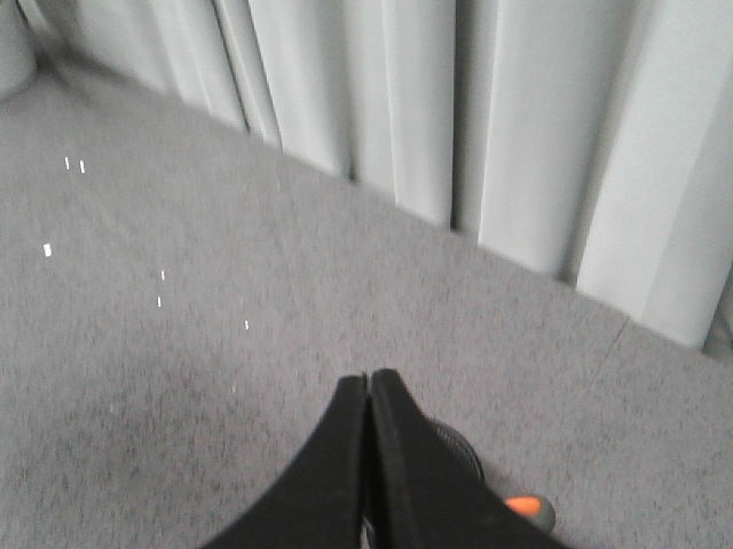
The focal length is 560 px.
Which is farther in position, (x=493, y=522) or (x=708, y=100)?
(x=708, y=100)

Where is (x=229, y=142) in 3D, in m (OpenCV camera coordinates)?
(-0.199, -0.169, 0.791)

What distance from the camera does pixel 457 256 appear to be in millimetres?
626

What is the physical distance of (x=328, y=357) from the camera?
55.4 cm

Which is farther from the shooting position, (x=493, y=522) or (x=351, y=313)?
(x=351, y=313)

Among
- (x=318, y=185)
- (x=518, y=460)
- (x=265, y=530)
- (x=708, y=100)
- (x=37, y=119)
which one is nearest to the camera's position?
(x=265, y=530)

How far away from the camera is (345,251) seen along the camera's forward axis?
0.644 metres

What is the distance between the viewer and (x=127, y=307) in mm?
615

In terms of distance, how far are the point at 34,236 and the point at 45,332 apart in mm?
161

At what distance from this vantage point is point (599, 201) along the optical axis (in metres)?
0.528

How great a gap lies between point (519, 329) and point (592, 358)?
71mm

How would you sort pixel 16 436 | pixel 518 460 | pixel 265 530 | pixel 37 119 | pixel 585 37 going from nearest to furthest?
pixel 265 530 → pixel 585 37 → pixel 518 460 → pixel 16 436 → pixel 37 119

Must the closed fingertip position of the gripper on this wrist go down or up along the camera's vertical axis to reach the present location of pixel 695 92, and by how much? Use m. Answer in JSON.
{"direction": "up", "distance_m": 0.152}

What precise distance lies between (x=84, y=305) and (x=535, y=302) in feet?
1.594

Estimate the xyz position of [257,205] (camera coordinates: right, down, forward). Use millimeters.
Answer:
(-143, -72, 705)

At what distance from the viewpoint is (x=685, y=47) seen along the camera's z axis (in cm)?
38.8

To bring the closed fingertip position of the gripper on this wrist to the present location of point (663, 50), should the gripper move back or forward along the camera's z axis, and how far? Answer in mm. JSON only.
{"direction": "forward", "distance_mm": 284}

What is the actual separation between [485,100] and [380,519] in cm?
51.3

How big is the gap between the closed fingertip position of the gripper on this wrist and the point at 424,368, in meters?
0.429

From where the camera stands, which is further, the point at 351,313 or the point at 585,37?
the point at 351,313

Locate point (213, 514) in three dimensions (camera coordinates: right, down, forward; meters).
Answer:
(-0.129, 0.206, 0.463)

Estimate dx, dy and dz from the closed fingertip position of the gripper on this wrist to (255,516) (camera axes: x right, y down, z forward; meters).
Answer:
(-0.014, -0.002, -0.051)

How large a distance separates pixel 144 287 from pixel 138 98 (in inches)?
15.18

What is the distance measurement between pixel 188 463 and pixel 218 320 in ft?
0.500

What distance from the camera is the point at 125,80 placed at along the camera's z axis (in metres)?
0.911

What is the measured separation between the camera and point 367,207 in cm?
68.9

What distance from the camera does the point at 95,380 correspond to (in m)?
0.554
